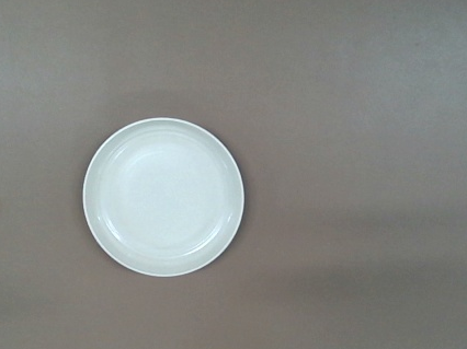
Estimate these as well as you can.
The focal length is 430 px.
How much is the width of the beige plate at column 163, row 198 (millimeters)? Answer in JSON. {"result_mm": 201}
